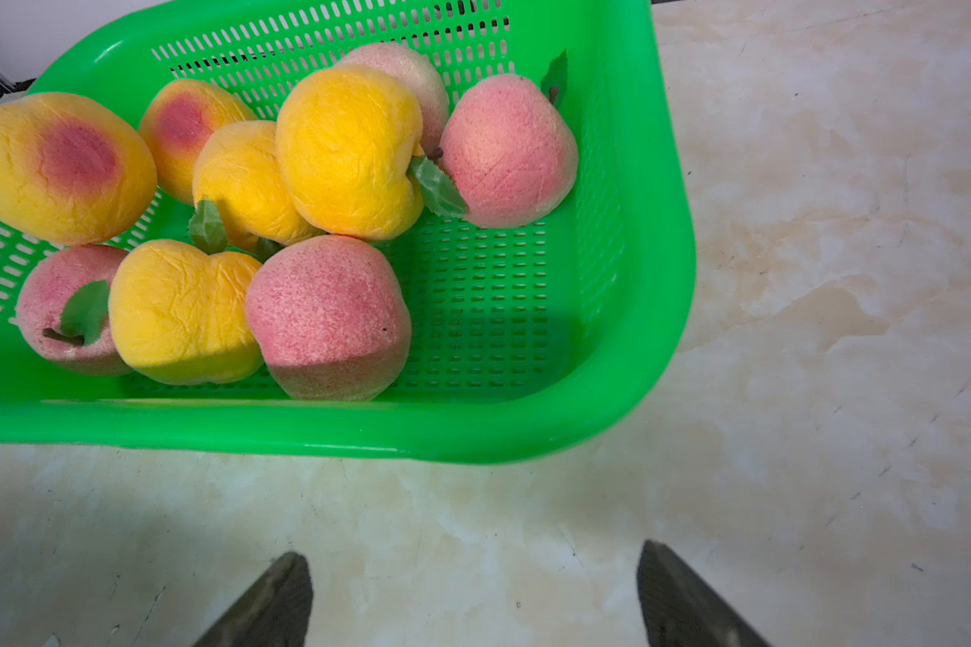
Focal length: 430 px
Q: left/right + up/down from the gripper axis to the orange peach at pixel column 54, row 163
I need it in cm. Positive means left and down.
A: +21.1, -6.3
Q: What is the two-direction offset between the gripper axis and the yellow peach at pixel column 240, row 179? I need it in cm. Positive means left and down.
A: +12.9, -5.4
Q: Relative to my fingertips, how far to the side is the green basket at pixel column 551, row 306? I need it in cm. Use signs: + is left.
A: -4.2
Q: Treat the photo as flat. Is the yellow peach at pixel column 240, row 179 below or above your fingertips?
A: above
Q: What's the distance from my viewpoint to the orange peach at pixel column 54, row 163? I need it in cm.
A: 21.2
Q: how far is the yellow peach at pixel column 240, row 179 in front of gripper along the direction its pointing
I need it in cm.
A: 17.8
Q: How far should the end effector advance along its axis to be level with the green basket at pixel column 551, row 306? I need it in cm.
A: 15.6
